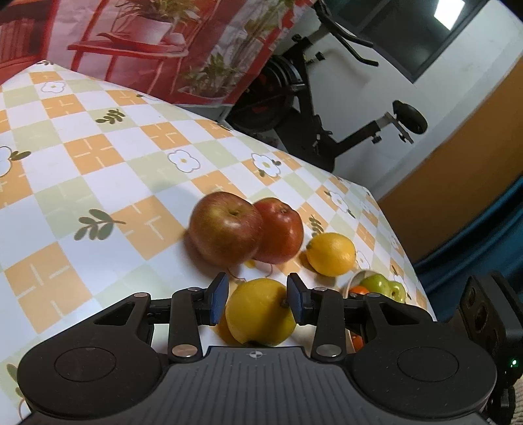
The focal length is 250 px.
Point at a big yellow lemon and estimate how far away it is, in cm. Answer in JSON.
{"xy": [331, 253], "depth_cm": 27.1}
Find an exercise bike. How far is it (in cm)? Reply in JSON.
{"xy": [264, 107], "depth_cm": 126.9}
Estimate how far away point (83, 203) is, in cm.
17.7
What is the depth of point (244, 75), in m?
1.05
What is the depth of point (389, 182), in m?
1.32
